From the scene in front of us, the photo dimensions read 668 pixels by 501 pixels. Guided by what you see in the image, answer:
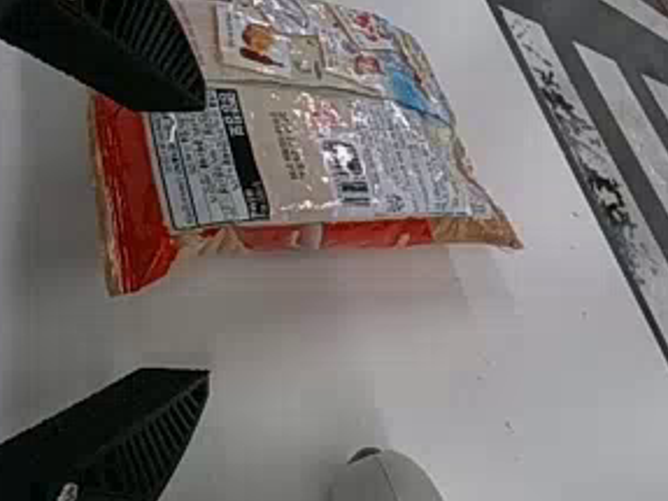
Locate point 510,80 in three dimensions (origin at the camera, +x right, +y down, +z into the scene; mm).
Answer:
(176, -169, 480)

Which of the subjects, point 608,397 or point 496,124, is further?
point 496,124

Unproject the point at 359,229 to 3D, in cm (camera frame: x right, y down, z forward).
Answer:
(1.2, -1.0, 22.8)

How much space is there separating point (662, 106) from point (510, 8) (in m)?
1.597

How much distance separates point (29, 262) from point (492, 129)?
13.62 inches

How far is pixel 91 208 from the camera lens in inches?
8.44

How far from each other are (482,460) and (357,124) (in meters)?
0.179

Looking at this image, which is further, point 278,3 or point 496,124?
point 496,124

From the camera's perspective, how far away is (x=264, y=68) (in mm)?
221

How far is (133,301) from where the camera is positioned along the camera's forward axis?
206mm

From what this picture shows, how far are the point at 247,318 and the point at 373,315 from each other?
6.7 centimetres

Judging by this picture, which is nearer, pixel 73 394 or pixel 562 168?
pixel 73 394

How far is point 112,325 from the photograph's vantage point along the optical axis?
19.9cm

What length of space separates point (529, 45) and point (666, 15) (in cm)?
401.2

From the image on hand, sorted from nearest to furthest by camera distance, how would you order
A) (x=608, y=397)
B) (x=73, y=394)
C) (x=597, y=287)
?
(x=73, y=394) → (x=608, y=397) → (x=597, y=287)

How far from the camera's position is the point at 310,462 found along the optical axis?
211 millimetres

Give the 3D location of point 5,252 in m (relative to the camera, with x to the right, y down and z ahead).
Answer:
(-0.115, 0.001, 0.192)

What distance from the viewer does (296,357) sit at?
0.754 ft

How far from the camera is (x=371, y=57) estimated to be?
26.4cm

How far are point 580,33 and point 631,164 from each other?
1.123m

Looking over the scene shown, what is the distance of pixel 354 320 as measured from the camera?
0.255m

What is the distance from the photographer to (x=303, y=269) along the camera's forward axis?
25.3 centimetres

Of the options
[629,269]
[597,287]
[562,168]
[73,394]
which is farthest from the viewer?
[629,269]
